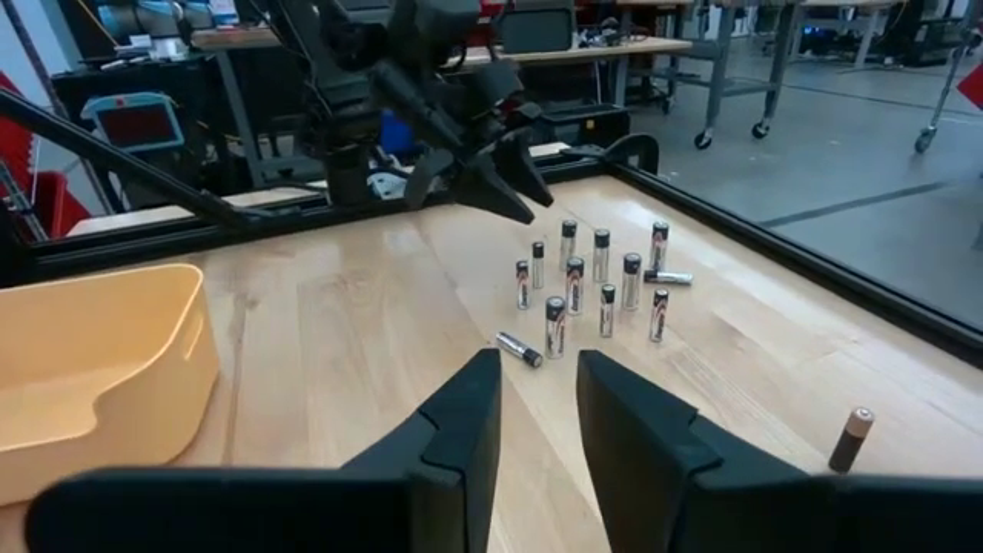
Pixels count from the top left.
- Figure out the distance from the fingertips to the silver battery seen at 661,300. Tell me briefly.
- From the end effector fingertips to the silver battery seen at 661,300 it is 28.5 cm.
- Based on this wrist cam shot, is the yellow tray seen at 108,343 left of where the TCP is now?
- Yes
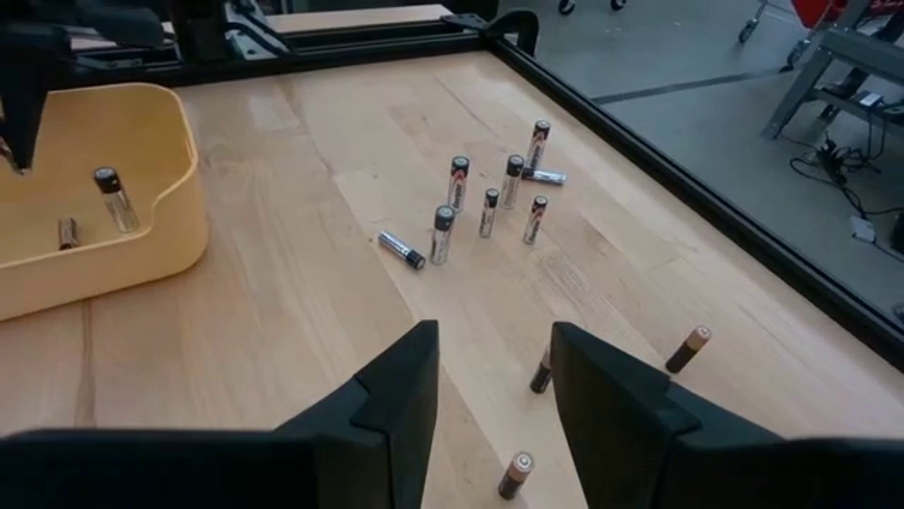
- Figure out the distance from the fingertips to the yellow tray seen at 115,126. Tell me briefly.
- From the end effector fingertips to the yellow tray seen at 115,126 it is 37.8 cm.
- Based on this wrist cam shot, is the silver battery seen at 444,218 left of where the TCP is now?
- Yes
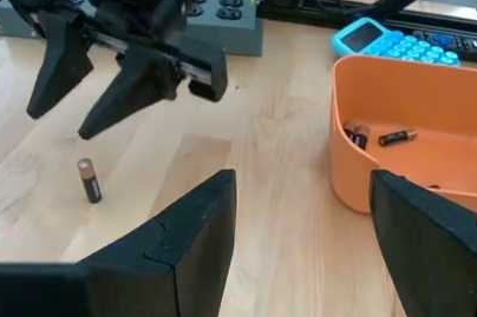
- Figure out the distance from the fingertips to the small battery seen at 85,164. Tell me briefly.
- From the end effector fingertips to the small battery seen at 85,164 it is 23.0 cm.
